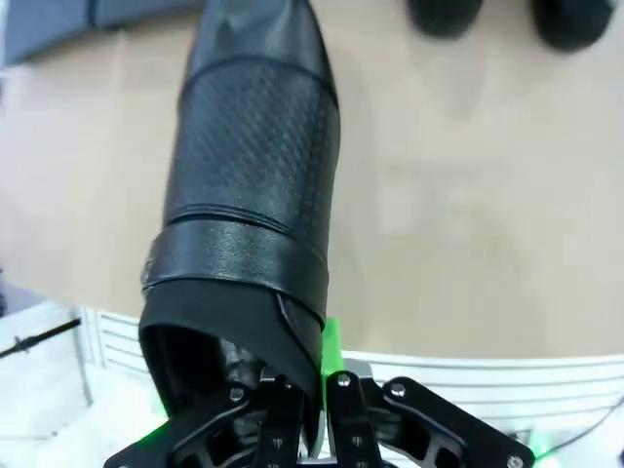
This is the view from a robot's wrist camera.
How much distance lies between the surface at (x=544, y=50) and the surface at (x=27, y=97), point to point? Straight line: 674 millimeters.
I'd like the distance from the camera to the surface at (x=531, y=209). The surface at (x=531, y=209) sits about 281 millimeters away.
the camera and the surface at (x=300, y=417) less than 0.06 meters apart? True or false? false
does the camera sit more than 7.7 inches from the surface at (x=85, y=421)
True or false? true
